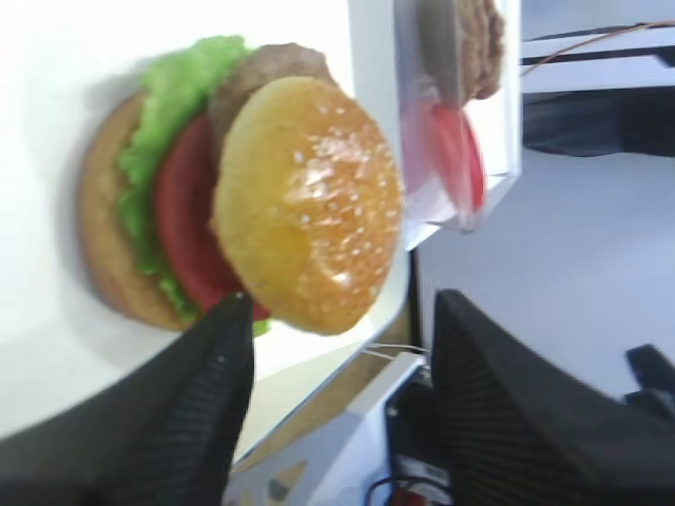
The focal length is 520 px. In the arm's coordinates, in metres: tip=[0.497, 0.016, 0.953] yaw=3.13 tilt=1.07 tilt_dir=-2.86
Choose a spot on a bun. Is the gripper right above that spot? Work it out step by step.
Bun: at (306, 224)
Where the gripper would land: (79, 299)
Gap right in the image ≈ 0.025 m
Gap up in the image ≈ 0.025 m
Image right, in the arm's axes = (cos(yaw), sin(yaw)) = (cos(3.13), sin(3.13)) = (-1.000, 0.012)
Image up, in the arm's axes = (-sin(yaw), cos(yaw)) = (-0.012, -1.000)
Move = gap right × image right + gap up × image up = 0.025 × (-1.000, 0.012) + 0.025 × (-0.012, -1.000) = (-0.025, -0.025) m
Target = tip + move = (0.497, 0.016) + (-0.025, -0.025) = (0.472, -0.009) m
Distance to move = √((-0.025)² + (-0.025)²) = 0.035 m
Lined up (within 0.02 m)? 0.035 ≥ 0.02, so no
